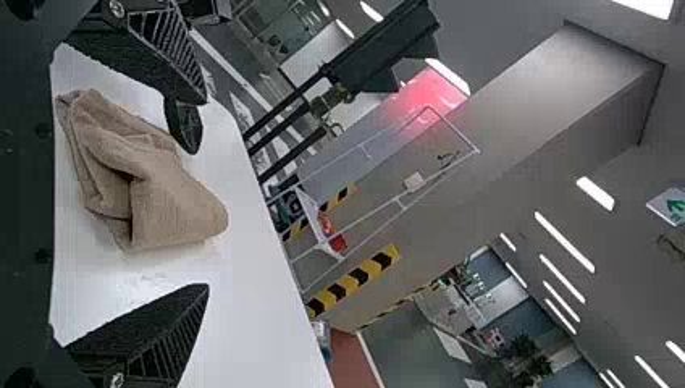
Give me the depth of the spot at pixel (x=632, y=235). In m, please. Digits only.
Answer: 3.65
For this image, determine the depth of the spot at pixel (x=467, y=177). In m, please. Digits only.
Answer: 2.28
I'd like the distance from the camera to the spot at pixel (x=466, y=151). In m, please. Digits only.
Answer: 2.37
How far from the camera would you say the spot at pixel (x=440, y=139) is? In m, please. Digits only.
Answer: 2.53
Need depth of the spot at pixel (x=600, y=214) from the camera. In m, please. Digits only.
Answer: 3.99
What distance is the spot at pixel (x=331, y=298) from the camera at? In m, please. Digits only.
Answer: 2.40
